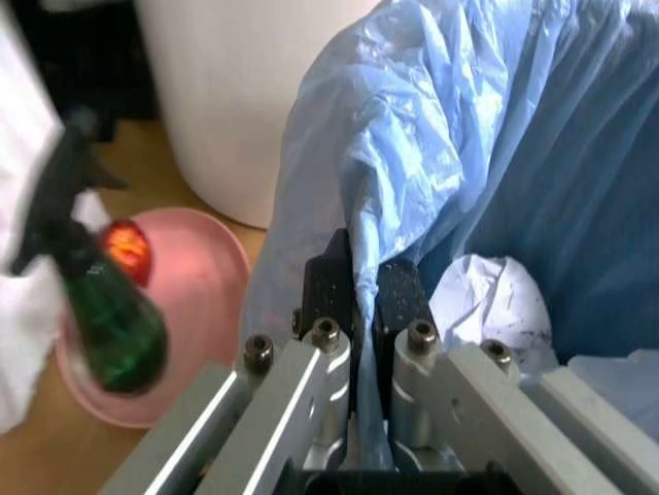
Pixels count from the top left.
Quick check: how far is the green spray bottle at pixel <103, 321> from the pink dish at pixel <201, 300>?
14.0 centimeters
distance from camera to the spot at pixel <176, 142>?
45.1 centimeters
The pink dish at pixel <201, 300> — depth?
41.9 centimeters
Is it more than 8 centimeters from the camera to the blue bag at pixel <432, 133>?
yep
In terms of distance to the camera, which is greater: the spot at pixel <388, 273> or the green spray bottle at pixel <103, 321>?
the green spray bottle at pixel <103, 321>
